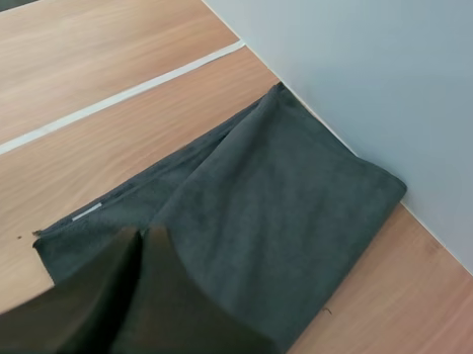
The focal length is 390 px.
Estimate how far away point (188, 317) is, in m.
0.06
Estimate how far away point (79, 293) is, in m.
0.07
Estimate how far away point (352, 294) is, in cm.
37.3
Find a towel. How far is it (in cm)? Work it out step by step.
Position in the image: (267, 205)
Opposite edges: (149, 167), (321, 307)
Apparent size = sqrt((321 - 149)^2 + (307 - 167)^2) = 222 px
Real size ≈ 21.9 cm
Distance from the camera = focal length * real size / apparent size = 390 * 21.9 / 222 = 38.5 cm
